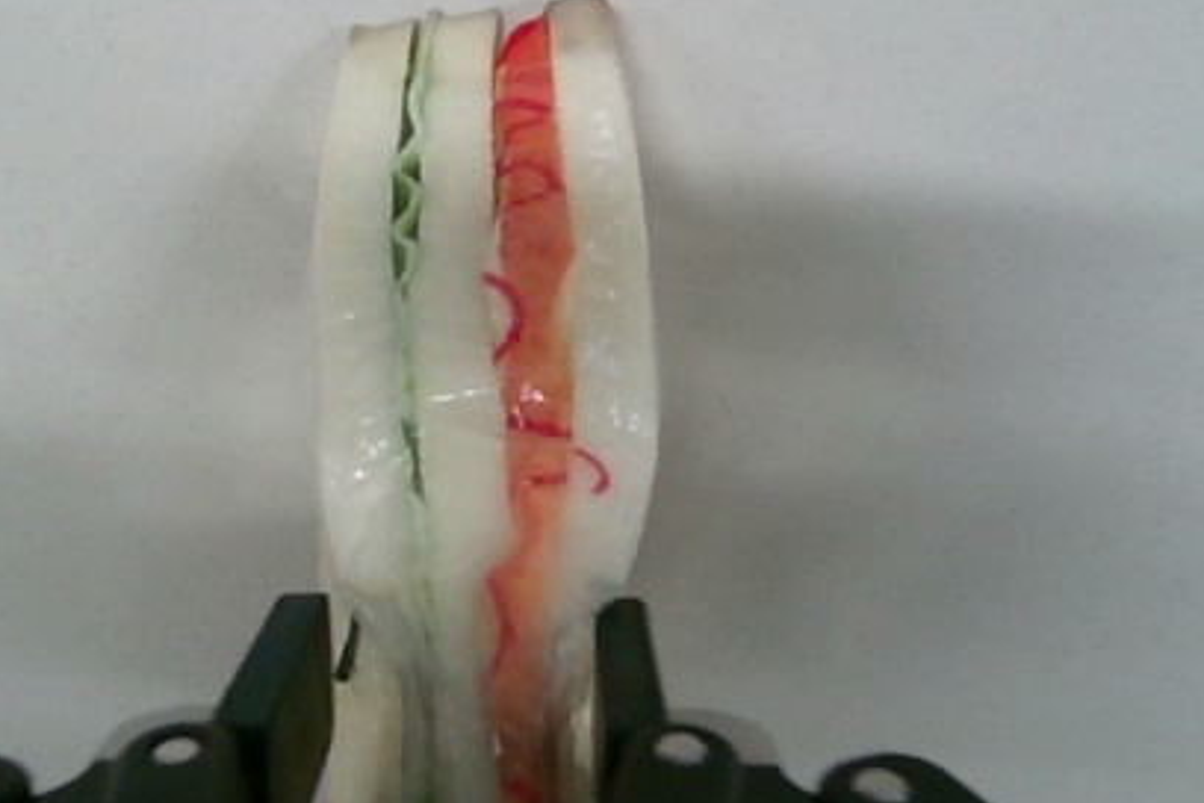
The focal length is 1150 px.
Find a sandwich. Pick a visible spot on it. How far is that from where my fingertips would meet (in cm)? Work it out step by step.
Where the fingertips would meet: at (466, 654), depth ~ 16.3 cm
Sandwich: at (479, 447), depth ~ 15.8 cm
Forward = object depth - fingertip depth = 15.8 - 16.3 = -0.5 cm
Right of the fingertips ~ 0.2 cm
Down from the fingertips ~ -3.0 cm
Total distance = sqrt(forward**2 + right**2 + down**2) = sqrt((-0.5)**2 + 0.2**2 + (-3.0)**2) = 3.0 cm
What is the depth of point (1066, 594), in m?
0.227
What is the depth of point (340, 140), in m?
0.167
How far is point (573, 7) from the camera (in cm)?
18.1
